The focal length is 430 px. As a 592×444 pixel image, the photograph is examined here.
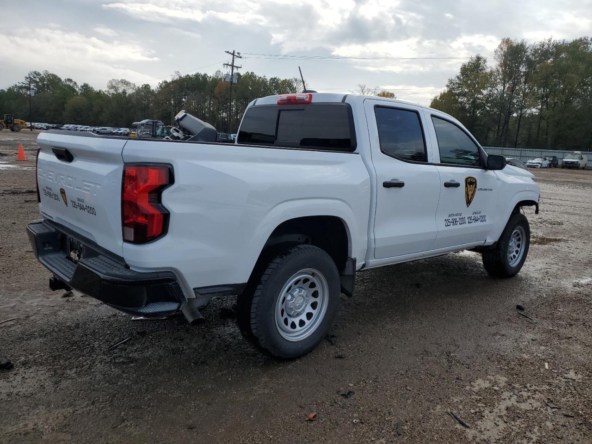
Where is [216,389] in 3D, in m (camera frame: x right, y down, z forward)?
(-0.52, 1.10, 2.86)

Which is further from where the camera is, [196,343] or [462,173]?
[462,173]

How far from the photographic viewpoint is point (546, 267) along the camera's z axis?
20.3 ft

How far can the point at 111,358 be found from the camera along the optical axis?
10.4 ft

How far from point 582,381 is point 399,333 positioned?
1348 mm

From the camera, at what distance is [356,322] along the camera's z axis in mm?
4039

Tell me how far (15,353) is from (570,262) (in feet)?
23.0

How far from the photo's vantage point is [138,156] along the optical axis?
2316 millimetres

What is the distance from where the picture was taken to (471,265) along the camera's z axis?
20.3 ft

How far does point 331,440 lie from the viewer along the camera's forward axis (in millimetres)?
2410

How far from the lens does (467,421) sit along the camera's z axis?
2.63 metres

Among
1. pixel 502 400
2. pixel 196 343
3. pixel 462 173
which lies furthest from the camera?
pixel 462 173

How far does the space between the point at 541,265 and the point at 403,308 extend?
3094mm

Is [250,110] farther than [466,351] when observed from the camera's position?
Yes

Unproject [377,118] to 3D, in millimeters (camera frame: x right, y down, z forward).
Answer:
(710, -905, 3803)

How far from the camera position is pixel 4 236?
6.31 meters

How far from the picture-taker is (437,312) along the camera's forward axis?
4.36 metres

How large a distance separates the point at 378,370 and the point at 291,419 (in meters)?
0.86

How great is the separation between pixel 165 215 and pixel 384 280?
3525 mm

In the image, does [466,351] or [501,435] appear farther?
[466,351]

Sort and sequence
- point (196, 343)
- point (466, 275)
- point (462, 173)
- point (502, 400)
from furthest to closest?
point (466, 275), point (462, 173), point (196, 343), point (502, 400)

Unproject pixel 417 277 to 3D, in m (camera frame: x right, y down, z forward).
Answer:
(1.54, 0.70, 5.52)

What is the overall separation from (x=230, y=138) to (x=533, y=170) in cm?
3875
